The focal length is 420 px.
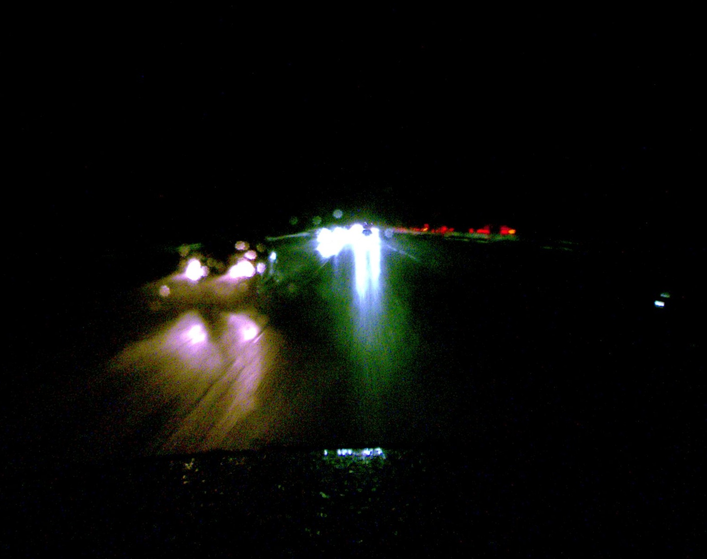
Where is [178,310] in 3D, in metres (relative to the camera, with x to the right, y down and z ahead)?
(-3.83, 0.66, 9.51)

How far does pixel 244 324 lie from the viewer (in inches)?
312

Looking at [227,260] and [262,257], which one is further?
[262,257]

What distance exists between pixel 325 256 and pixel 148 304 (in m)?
15.1

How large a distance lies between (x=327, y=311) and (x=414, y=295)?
2635 mm

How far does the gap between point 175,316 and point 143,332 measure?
1.45 m

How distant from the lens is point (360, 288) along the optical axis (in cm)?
1179

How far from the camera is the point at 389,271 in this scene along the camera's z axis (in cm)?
1592

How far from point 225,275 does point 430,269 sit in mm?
8552

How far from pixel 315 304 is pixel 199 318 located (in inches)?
103

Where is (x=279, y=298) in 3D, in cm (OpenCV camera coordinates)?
(-183, 46, 1066)

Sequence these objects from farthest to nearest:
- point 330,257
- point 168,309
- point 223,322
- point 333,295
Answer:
point 330,257 → point 333,295 → point 168,309 → point 223,322

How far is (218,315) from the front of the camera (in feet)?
32.1

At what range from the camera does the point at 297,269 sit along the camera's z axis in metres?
17.5

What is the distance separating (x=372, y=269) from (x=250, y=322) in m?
9.54

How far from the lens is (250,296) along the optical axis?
10.2 metres

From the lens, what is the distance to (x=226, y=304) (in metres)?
9.84

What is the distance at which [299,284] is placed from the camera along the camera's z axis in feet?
43.0

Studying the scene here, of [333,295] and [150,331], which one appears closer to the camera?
[150,331]

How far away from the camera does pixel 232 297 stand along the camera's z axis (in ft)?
32.8

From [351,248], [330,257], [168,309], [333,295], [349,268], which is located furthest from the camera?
[351,248]

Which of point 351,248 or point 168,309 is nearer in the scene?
point 168,309

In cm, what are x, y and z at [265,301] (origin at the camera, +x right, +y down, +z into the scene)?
(-211, 51, 1034)
